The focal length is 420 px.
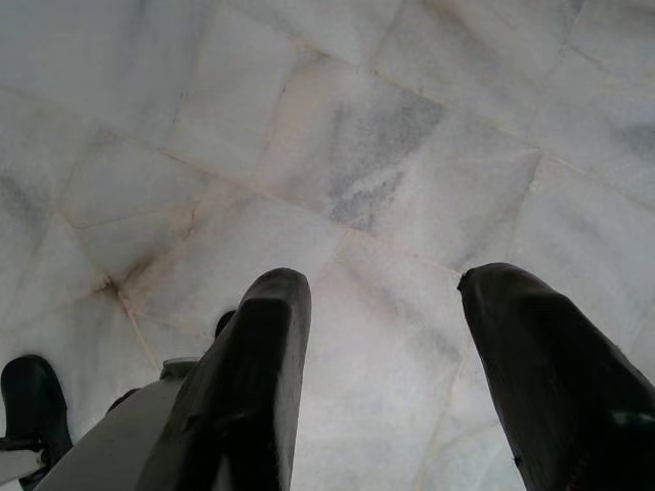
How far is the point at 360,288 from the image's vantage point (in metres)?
0.663

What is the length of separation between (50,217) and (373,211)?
503 mm

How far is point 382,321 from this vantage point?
2.173 ft

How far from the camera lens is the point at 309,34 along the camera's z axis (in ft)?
2.245

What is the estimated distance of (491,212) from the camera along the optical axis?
0.691 m

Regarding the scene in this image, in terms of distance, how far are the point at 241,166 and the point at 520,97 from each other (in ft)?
1.621

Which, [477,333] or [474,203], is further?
[474,203]

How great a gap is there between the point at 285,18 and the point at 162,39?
0.203 m

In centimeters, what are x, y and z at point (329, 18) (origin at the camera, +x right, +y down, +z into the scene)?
(0.3, -37.2, 68.9)

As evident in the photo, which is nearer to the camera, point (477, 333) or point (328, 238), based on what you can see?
point (477, 333)

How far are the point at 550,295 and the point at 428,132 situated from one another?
652 mm

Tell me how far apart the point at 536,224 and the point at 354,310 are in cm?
34.5

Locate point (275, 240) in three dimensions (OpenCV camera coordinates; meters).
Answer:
(-0.082, 0.003, 0.655)

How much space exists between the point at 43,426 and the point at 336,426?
42.1 cm

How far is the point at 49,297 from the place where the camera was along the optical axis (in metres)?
0.618

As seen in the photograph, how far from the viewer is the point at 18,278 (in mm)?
617

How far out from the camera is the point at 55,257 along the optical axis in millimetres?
624

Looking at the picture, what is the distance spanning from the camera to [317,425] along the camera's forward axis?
64.4 cm

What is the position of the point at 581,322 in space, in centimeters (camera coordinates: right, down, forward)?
(4.7, 1.5, 7.5)

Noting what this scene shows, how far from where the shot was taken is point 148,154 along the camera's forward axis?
2.126ft
